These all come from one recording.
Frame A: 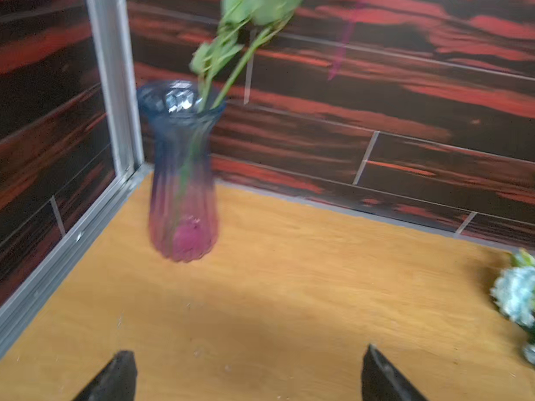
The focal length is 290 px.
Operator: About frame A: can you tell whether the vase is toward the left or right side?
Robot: left
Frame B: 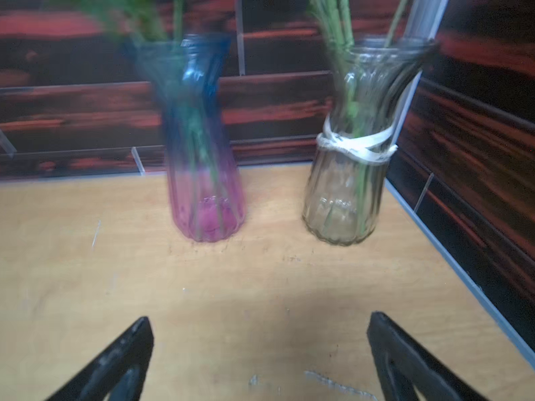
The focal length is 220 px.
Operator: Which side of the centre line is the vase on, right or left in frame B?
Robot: right
